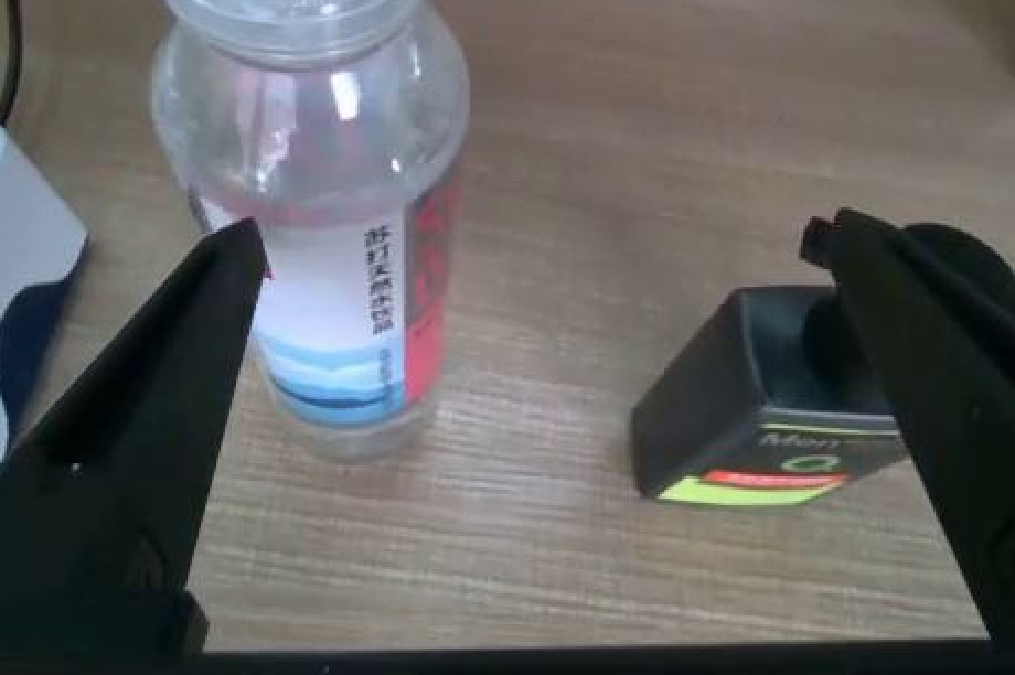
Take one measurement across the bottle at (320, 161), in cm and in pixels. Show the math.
Actual size ≈ 4.7 cm
Edge pixels: (174, 173), (458, 150)
Size in pixels = sqrt((458 - 174)^2 + (173 - 150)^2) = 285 px
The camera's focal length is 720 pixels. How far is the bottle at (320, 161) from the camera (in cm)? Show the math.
Depth = focal length * actual size / size in pixels = 720 * 4.7 / 285 = 11.9 cm
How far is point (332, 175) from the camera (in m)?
0.111
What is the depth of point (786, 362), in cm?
17.2
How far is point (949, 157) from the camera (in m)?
0.350
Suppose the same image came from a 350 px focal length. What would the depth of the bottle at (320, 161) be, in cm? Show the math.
Depth = focal length * actual size / size in pixels = 350 * 4.7 / 285 = 5.8 cm
